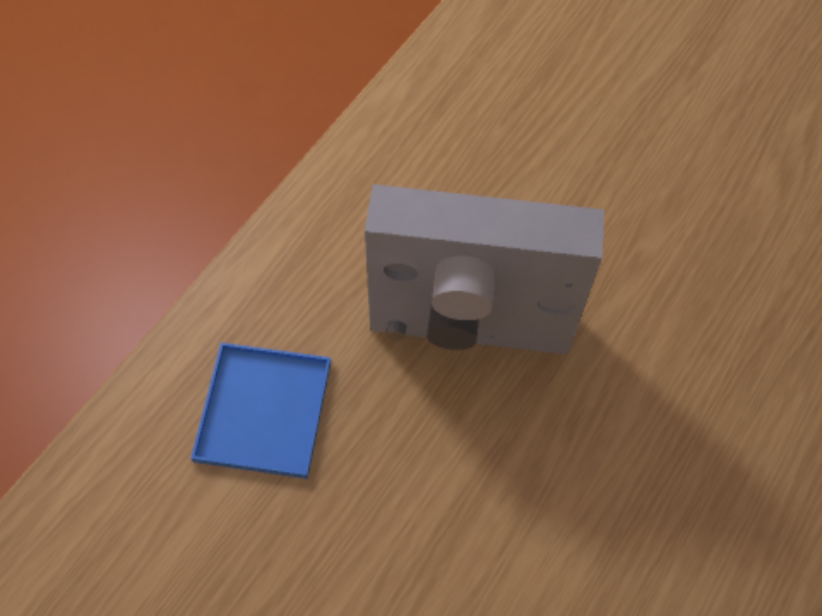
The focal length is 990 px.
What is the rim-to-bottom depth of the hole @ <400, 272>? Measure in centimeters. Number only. 0.8
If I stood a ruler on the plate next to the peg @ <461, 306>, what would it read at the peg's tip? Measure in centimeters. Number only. 3.2
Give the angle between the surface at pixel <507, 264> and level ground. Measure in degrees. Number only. 90
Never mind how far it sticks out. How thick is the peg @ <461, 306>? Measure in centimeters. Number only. 4.9
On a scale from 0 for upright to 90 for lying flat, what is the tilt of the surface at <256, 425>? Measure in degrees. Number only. 90
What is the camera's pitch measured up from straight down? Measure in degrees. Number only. 28
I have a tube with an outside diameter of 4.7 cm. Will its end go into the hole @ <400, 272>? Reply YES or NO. NO
